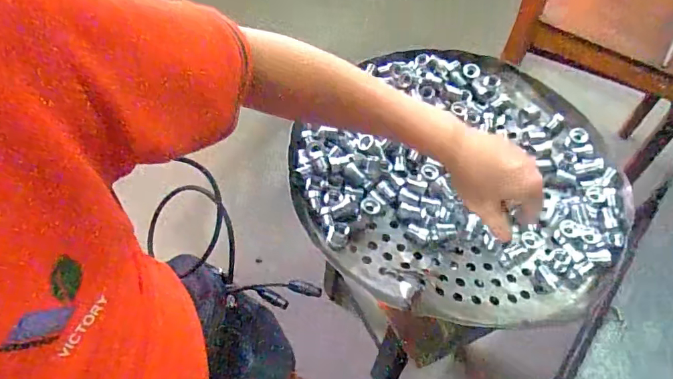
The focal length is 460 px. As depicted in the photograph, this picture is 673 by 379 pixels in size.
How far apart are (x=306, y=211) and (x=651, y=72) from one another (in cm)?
72.1

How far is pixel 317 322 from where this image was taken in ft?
3.02

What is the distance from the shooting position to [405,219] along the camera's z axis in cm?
51.4

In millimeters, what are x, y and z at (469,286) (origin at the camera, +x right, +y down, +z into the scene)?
(135, 99, 472)

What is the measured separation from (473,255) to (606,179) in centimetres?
19.3

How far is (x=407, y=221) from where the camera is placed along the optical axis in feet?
1.68

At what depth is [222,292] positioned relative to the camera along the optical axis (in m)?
0.46

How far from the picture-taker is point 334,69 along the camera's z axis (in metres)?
0.39

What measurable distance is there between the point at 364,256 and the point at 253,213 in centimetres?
38.2

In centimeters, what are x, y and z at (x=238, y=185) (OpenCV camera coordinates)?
(-17.5, -0.7, 83.1)

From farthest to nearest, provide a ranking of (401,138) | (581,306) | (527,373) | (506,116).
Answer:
(527,373) > (506,116) > (581,306) > (401,138)

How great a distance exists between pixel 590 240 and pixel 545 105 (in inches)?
8.30

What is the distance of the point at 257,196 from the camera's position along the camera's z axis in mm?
819

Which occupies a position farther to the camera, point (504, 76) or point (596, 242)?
point (504, 76)

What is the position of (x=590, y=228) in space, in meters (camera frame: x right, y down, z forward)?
(0.278, 0.042, 0.508)

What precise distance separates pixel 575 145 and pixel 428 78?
0.20 m

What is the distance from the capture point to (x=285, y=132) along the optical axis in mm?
824

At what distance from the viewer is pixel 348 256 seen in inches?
18.66

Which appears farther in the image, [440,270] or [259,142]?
[259,142]

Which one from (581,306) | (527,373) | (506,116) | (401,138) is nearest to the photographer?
(401,138)

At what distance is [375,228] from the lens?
0.51m

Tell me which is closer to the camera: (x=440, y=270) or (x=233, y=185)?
(x=440, y=270)

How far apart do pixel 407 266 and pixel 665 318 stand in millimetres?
234
